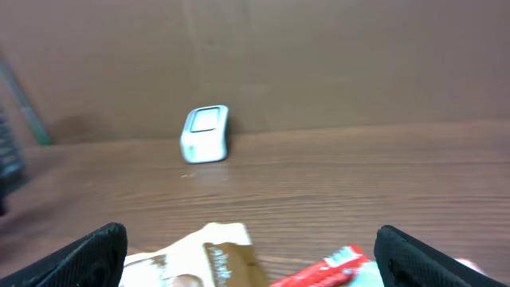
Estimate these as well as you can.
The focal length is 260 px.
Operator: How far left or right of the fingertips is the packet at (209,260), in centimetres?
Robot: Something like 4.7 centimetres to the left.
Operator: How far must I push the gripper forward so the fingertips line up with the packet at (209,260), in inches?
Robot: The packet at (209,260): 5.1 inches.
